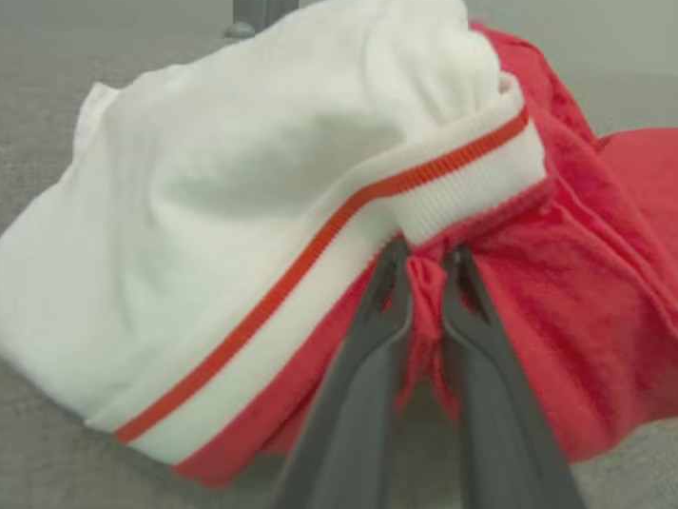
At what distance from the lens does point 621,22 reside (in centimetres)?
69.5

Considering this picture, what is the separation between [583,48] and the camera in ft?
2.36

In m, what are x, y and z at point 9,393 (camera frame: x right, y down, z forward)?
(-0.087, 0.037, 0.135)

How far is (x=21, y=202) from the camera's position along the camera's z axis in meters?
0.18

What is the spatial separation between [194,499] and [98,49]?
0.23 metres

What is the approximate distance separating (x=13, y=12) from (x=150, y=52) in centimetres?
36.7

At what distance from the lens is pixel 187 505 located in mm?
125

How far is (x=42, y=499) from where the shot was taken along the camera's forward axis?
4.79 inches

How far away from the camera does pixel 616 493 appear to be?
141mm

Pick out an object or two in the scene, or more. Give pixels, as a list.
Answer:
- garment [607, 283]
- white ribbed band [331, 283]

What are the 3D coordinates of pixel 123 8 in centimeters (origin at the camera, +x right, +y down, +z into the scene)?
(-23.7, -27.3, 52.7)

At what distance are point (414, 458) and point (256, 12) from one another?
0.57 meters

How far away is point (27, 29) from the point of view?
25.9cm

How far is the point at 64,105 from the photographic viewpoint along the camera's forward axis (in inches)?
8.49
